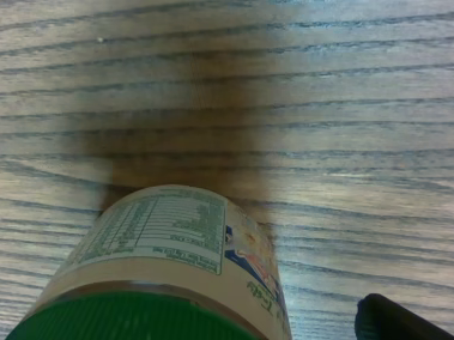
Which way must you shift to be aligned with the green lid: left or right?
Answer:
left
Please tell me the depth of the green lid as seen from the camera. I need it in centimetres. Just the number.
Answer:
6.3
